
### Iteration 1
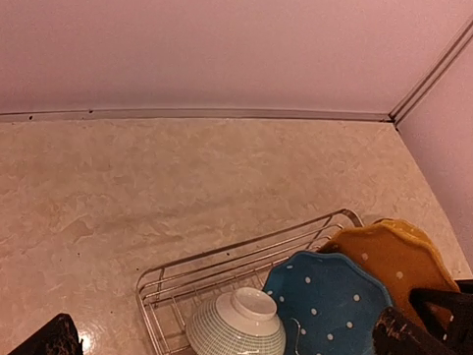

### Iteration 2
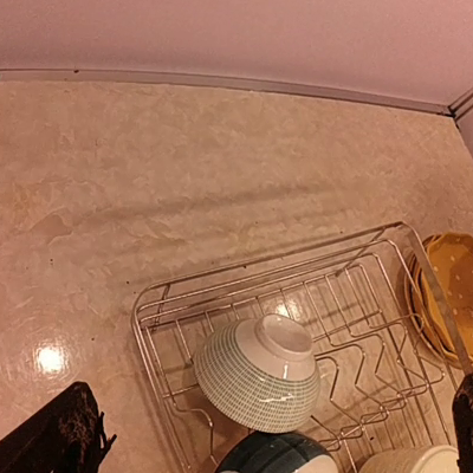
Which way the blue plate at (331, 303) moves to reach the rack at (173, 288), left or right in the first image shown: left.
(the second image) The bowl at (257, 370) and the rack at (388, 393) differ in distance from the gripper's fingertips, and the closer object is the bowl.
